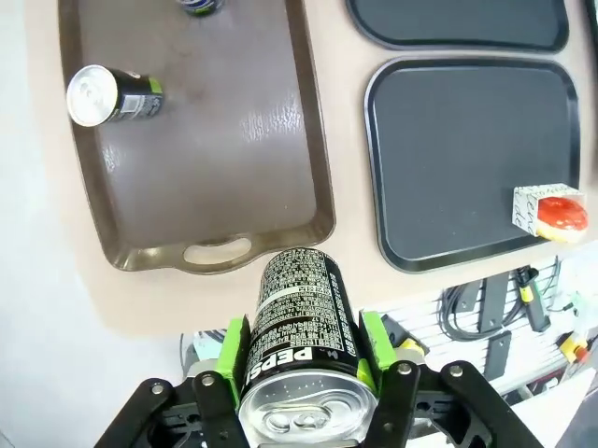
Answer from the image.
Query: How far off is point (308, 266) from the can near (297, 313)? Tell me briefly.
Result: I get 1.8 in.
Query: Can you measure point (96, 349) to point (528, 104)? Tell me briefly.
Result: Straight line: 65.2 in.
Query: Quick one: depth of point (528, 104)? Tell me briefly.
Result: The depth is 14.0 in.
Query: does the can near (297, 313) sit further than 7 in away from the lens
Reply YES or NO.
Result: NO.
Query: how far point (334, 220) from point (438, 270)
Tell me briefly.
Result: It's about 6.7 in.
